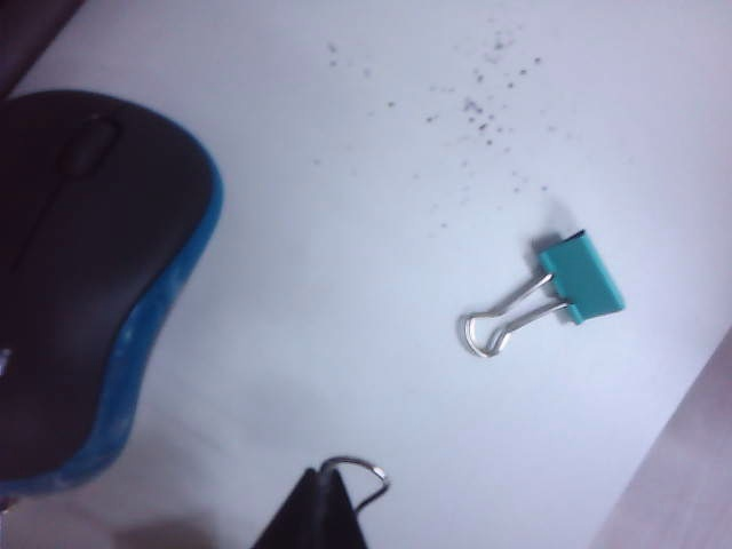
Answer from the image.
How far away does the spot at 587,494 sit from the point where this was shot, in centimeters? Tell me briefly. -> The estimated depth of the spot at 587,494 from the camera is 16.0 cm.
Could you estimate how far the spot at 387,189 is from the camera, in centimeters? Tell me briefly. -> In this image, the depth of the spot at 387,189 is roughly 15.2 cm.
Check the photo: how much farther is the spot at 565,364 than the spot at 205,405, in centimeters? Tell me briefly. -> The extra depth of the spot at 565,364 over the spot at 205,405 is 2.4 cm.
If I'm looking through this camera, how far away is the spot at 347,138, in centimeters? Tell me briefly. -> The range from the camera to the spot at 347,138 is 15.0 cm.
